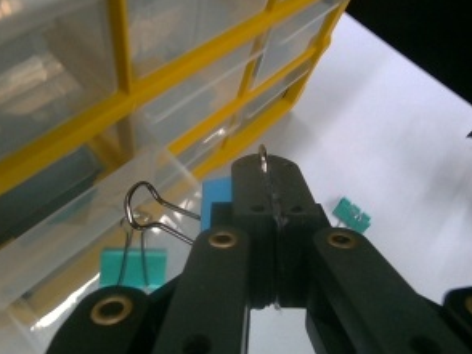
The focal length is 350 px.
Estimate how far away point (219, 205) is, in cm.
9.9
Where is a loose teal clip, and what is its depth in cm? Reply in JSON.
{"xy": [352, 212], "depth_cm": 41.3}
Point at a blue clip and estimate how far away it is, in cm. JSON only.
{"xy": [215, 196], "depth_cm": 11.0}
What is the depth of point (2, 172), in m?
0.153
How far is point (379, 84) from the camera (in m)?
0.547
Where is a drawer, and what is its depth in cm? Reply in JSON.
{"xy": [8, 292], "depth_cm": 16.9}
